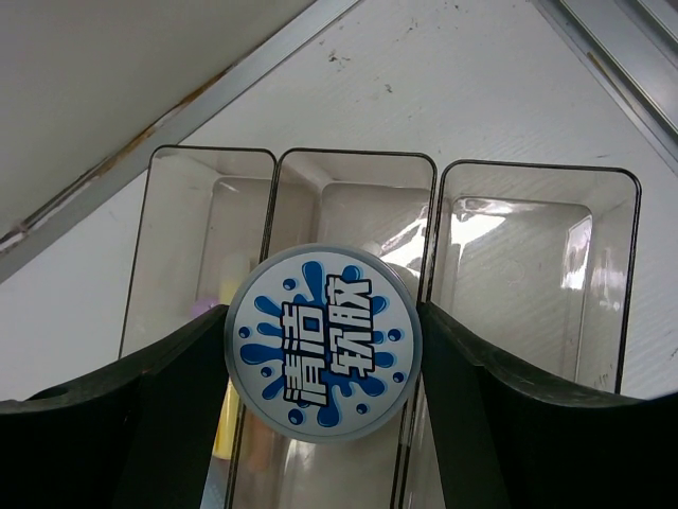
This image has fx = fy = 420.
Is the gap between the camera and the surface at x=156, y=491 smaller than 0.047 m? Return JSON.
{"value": false}
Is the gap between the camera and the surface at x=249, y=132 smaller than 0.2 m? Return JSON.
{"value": false}
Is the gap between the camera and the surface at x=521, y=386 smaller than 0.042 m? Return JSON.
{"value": false}
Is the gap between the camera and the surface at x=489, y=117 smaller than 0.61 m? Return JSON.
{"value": true}
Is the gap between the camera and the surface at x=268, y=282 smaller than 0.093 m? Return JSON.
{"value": false}
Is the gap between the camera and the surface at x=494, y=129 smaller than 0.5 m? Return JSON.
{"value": true}
